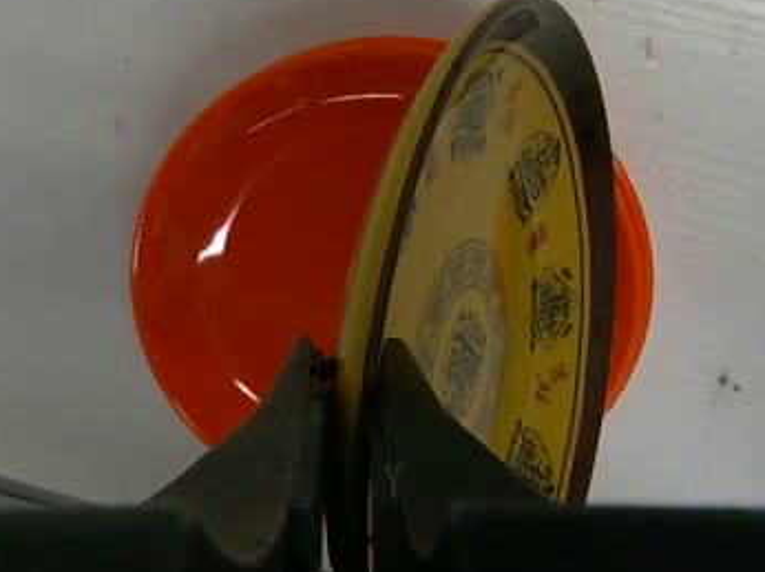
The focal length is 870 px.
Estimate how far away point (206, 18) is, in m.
0.255
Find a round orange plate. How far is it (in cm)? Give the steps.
Pixel: (248, 237)
Edge pixels: (185, 420), (322, 47)
Span in the image = sqrt((322 - 185)^2 + (420 - 47)^2) = 397 px
Real span ≈ 12.1 cm
Depth = focal length * real span / span in the image = 870 * 12.1 / 397 = 26.5 cm
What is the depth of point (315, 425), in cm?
10.2
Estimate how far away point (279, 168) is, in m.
0.258
